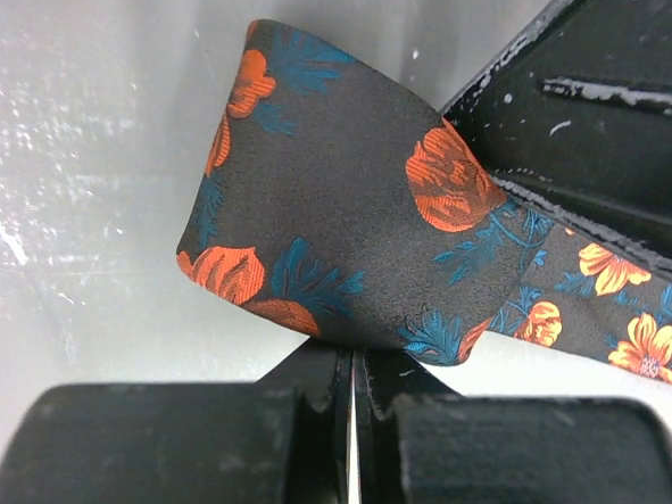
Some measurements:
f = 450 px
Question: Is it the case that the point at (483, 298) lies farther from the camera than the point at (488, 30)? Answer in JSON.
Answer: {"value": false}

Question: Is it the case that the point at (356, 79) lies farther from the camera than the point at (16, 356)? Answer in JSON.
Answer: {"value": false}

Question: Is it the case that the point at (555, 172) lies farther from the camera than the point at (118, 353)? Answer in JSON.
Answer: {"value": false}

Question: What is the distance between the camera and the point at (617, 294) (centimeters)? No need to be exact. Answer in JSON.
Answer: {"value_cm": 18}

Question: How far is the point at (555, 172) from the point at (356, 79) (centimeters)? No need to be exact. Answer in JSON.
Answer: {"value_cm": 4}

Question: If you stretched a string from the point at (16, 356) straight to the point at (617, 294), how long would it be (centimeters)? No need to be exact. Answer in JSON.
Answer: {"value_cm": 22}

